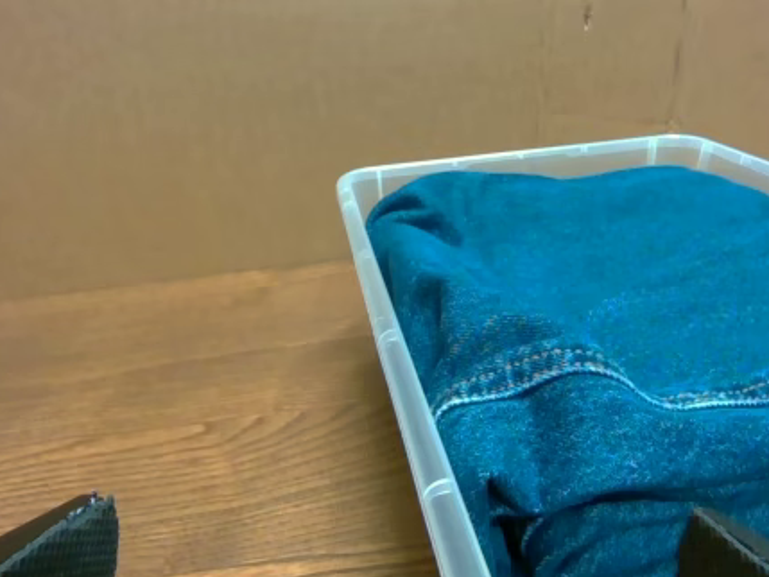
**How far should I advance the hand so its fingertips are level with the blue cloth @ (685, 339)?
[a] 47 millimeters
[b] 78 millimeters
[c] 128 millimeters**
c

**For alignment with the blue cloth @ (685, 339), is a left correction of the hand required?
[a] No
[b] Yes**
a

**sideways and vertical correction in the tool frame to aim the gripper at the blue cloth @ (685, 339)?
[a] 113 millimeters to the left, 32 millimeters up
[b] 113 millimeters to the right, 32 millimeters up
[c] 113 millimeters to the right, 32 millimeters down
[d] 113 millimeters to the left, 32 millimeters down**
c

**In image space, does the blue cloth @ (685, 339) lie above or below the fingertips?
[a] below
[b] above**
b

